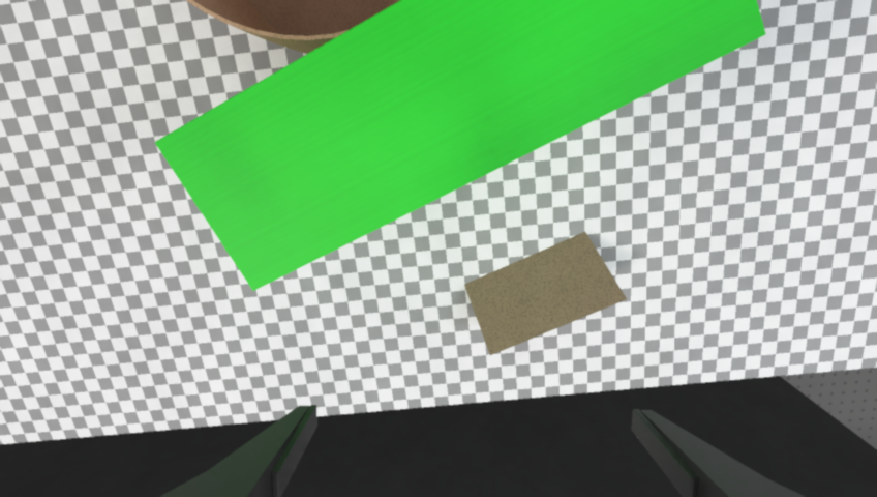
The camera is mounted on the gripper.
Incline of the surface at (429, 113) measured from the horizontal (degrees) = 0 deg
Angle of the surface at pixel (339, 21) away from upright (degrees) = 90 deg
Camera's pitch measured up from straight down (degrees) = 16 deg
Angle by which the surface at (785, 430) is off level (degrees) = 90 deg
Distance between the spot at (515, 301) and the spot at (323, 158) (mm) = 220 millimetres
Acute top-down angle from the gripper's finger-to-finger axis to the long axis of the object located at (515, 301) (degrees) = 26 deg
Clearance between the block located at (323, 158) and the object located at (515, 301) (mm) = 101 millimetres
